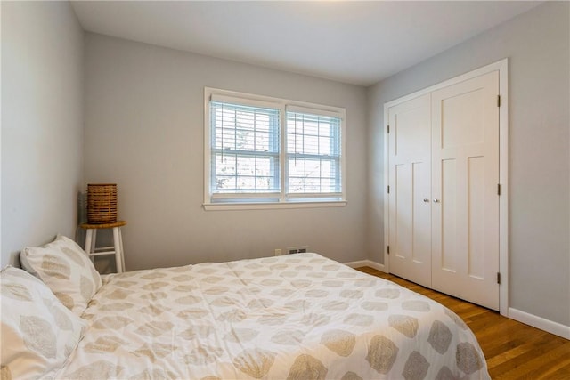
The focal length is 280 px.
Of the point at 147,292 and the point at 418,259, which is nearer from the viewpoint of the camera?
the point at 147,292

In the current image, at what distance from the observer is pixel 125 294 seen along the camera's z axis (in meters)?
1.63

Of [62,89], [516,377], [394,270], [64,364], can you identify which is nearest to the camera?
[64,364]

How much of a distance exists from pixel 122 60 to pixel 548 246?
12.7 ft

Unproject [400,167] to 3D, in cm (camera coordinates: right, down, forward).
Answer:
(138, -27, 334)

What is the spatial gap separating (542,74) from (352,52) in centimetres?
156

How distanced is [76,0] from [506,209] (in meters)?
3.73

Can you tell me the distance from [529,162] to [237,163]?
2.59m

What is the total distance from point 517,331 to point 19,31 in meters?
3.61

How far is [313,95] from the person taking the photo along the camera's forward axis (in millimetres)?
3459

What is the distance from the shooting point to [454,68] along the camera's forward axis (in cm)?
272

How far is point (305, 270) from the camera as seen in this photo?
6.91 ft

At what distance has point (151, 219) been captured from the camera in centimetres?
268

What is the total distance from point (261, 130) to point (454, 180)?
207 cm

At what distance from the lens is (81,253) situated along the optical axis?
1760 mm

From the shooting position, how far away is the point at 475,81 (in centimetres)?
255

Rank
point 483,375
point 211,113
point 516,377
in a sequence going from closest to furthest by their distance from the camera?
point 483,375 < point 516,377 < point 211,113

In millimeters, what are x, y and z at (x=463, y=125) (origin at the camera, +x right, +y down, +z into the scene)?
(1694, -608, 2645)

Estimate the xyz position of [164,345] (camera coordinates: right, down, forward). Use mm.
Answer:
(-478, 617, 1104)

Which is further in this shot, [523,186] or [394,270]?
[394,270]

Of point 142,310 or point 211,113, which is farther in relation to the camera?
point 211,113

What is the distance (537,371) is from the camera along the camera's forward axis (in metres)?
1.64

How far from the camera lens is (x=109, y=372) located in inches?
36.8
